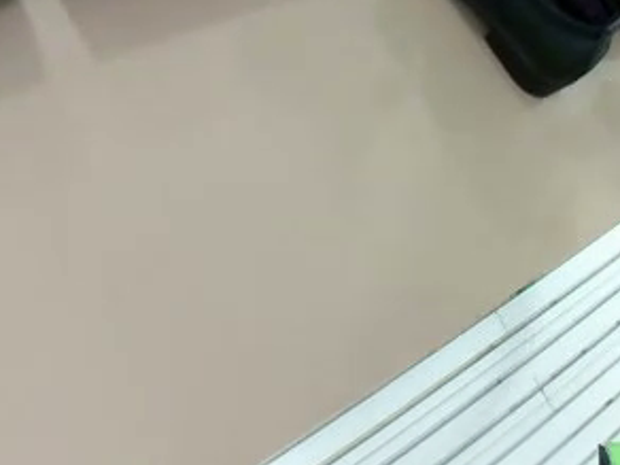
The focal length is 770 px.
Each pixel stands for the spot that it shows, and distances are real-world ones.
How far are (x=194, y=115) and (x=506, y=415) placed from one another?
0.402 meters

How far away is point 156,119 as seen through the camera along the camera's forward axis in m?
0.522

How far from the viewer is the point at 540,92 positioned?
61.5 centimetres

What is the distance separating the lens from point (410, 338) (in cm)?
53.8

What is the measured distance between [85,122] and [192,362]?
6.89 inches

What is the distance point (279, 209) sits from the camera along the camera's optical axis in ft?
1.750

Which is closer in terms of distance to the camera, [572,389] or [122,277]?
[122,277]

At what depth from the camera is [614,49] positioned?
68.9 cm

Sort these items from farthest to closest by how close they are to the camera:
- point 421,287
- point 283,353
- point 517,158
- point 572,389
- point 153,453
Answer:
point 572,389
point 517,158
point 421,287
point 283,353
point 153,453

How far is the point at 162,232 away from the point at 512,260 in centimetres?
26.7

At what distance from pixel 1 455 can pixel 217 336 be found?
0.158 m

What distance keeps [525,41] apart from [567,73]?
44 millimetres

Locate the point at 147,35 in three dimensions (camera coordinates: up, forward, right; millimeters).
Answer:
(142, 537, -118)

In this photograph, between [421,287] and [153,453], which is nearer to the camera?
[153,453]

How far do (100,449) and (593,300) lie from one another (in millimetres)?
531

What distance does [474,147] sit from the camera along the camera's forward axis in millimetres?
601

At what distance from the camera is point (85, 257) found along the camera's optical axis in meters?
0.481

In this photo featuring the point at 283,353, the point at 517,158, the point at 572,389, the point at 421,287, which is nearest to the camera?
the point at 283,353

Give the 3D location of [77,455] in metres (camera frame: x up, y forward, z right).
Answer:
(-0.134, 0.446, -0.144)

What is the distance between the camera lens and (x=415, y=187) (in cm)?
57.3

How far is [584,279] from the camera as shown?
76.9 centimetres

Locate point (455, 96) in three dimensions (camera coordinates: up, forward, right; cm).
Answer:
(11.0, 60.9, 11.6)

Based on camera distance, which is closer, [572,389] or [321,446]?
[321,446]
